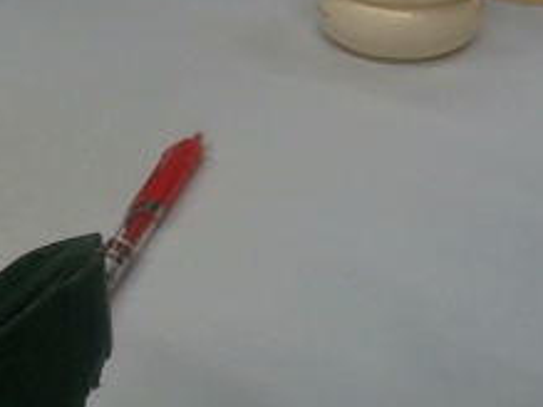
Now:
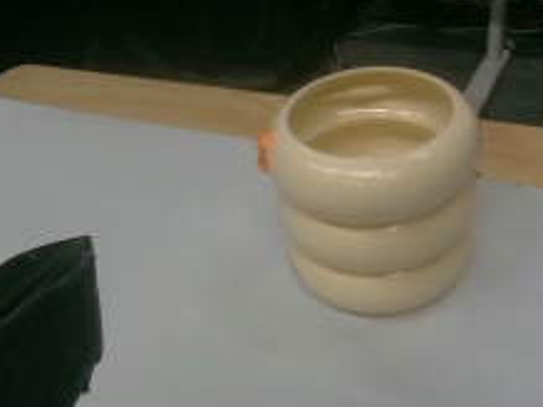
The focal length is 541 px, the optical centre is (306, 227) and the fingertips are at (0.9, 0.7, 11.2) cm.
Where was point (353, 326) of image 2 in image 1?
[368, 69]
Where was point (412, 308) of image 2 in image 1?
[424, 58]
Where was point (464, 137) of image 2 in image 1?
out of view
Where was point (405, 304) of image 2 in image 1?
[418, 51]
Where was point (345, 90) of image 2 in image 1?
out of view
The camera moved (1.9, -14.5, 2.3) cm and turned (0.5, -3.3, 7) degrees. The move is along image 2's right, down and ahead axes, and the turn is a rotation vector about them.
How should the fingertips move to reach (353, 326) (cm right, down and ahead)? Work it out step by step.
Same point in image 1: (368, 69)
Lens distortion: small
Without the rotation = (368, 69) rotated by (-0.5, 3.3, -7) degrees = (380, 65)
Disparity in y = 65 - 326 = -261 px
Pixels from centre = 65 - 227 = -162 px
Depth = (focal length * move down - pixels from centre * move ahead) / disparity = (541 * (-14.5) - (-162) * 2.3) / (-261) = (-7844.5 - (-372.6)) / (-261) = -7471.9 / (-261) = 28.6 cm
Right of the camera = (x - centre x) * depth / focal length = (353 - 306) * 28.6 / 541 = 2.5 cm
Down from the camera = (y - centre y) * depth / focal length = (326 - 227) * 28.6 / 541 = 5.2 cm
From the fingertips = (right, down, depth) - fingertips = (2.5, 5.2, 28.6) - (0.9, 0.7, 11.2) = (1.6, 4.5, 17.4) cm
If I closed now, would that point be between the fingertips? no
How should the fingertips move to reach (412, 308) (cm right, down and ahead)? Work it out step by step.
Same point in image 1: (424, 58)
Lens distortion: small
Without the rotation = (424, 58) rotated by (-0.5, 3.3, -7) degrees = (435, 46)
Disparity in y = 46 - 308 = -262 px
Pixels from centre = 46 - 227 = -181 px
Depth = (focal length * move down - pixels from centre * move ahead) / disparity = (541 * (-14.5) - (-181) * 2.3) / (-262) = (-7844.5 - (-416.3)) / (-262) = -7428.2 / (-262) = 28.4 cm
Right of the camera = (x - centre x) * depth / focal length = (412 - 306) * 28.4 / 541 = 5.6 cm
Down from the camera = (y - centre y) * depth / focal length = (308 - 227) * 28.4 / 541 = 4.3 cm
From the fingertips = (right, down, depth) - fingertips = (5.6, 4.3, 28.4) - (0.9, 0.7, 11.2) = (4.7, 3.6, 17.2) cm
If I closed now, would that point be between the fingertips? no
